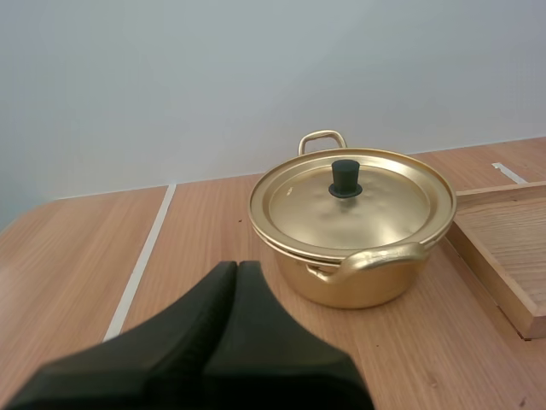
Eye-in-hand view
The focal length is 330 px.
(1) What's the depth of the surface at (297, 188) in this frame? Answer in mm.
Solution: Roughly 303 mm.
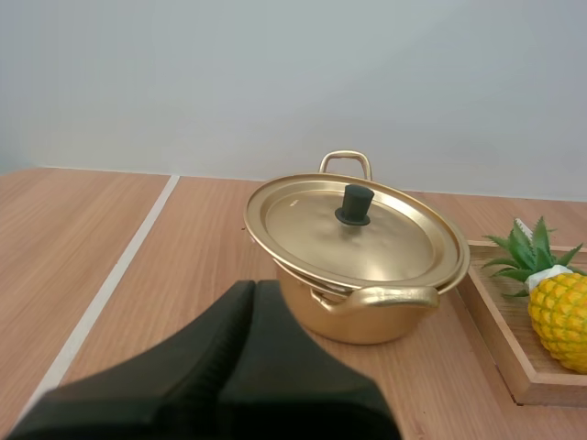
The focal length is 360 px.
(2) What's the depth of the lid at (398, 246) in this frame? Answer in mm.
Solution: Roughly 262 mm.
